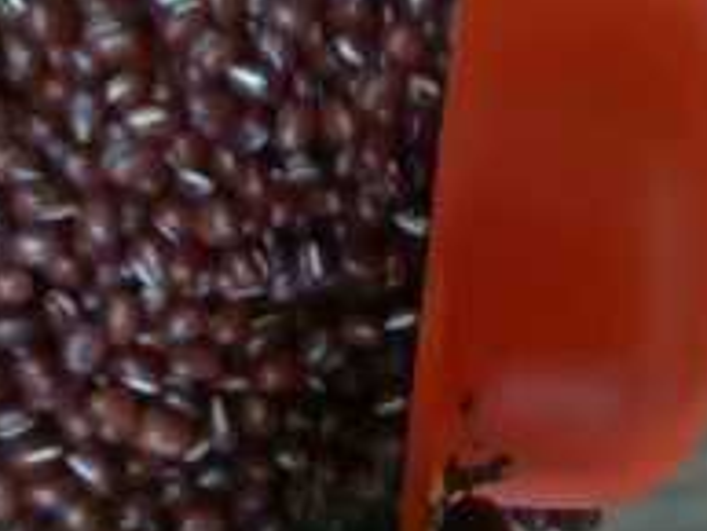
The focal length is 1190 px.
* **the spot at (206, 206) depth (cm):** 16
* **the spot at (342, 280) depth (cm):** 17
* **the spot at (445, 38) depth (cm):** 16
* **the spot at (155, 173) depth (cm):** 16
* **the spot at (261, 221) depth (cm):** 16
* **the spot at (397, 243) depth (cm):** 17
